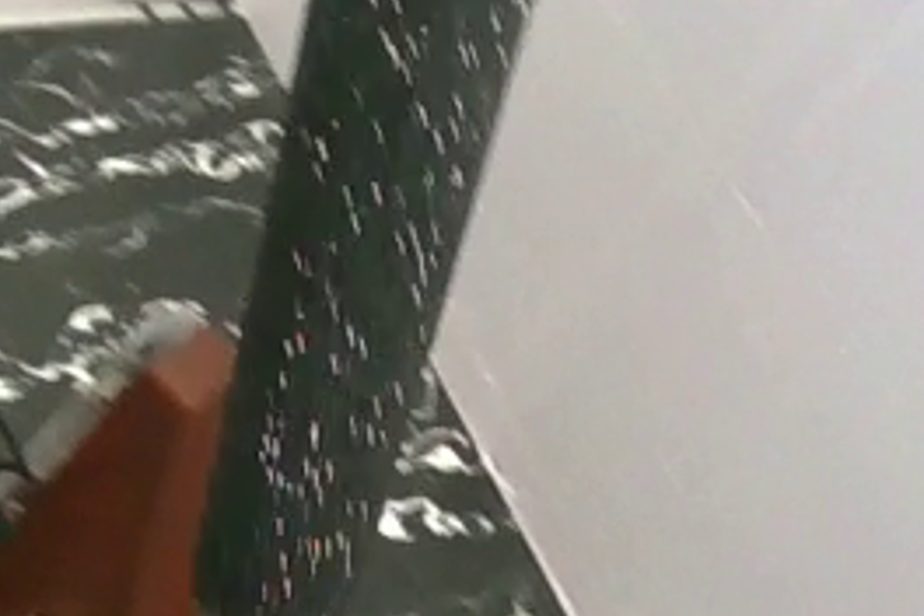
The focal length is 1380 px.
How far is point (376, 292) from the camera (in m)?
0.256
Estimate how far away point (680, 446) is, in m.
0.680
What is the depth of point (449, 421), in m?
0.808
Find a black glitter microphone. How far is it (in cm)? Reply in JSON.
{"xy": [414, 36], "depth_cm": 22.9}
